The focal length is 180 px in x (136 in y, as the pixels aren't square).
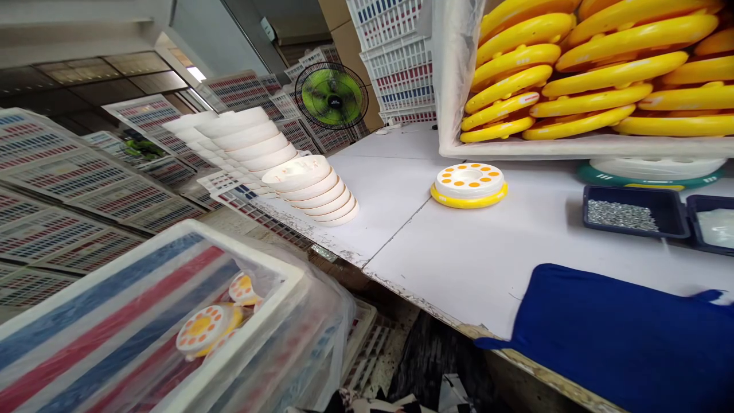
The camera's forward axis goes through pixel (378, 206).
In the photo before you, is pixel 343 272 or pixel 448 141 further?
pixel 343 272

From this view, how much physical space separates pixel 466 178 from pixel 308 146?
3.23m

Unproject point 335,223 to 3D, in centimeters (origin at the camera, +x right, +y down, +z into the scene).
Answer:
(-13.3, 7.2, 56.0)

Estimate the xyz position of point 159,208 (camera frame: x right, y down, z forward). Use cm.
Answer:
(-273.1, 5.3, 224.3)

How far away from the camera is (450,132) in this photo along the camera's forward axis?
0.54 meters

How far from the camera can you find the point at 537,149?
1.436 ft

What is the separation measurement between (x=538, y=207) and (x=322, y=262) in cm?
96.6

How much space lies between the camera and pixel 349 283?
33.53 inches

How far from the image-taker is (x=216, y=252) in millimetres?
659

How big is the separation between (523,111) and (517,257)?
1.721ft

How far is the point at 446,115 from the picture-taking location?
0.50 m

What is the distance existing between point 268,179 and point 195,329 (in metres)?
0.75

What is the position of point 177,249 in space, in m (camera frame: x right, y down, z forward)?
(-0.661, 0.192, 0.592)

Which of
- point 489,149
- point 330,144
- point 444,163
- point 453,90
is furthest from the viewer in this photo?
point 330,144

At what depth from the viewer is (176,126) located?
0.54 m

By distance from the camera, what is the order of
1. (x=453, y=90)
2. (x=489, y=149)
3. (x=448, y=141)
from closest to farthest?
(x=453, y=90) < (x=489, y=149) < (x=448, y=141)

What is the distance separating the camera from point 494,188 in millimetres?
419

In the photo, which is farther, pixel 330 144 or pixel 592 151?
pixel 330 144

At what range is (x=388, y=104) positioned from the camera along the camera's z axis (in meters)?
1.26

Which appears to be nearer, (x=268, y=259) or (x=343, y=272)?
(x=268, y=259)

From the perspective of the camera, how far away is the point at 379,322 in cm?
69.3

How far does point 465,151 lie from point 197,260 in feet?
3.29

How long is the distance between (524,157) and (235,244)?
29.66 inches
